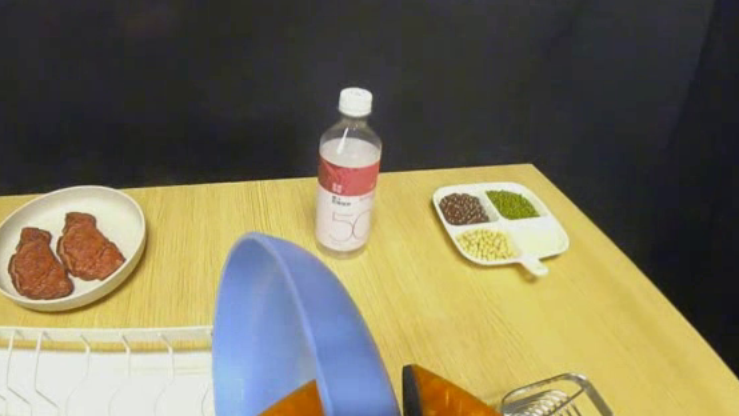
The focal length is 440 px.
Is distance camera to the wooden table at pixel (639,336) smaller than 30 centimetres? (Y/N) Answer: N
what is distance of pixel (120,283) to the camera
Answer in a sentence. Answer: The z-distance from the camera to pixel (120,283) is 35.5 centimetres.
Please report the distance between the lens and pixel (86,382). Answer in a sentence. Answer: The estimated depth of pixel (86,382) from the camera is 26.3 centimetres.
So how far away from us is pixel (178,258) in this picture? Answer in a sentence. Answer: The estimated depth of pixel (178,258) from the camera is 41.4 centimetres.
the camera and pixel (590,248) less than 20 centimetres apart? (Y/N) Answer: N
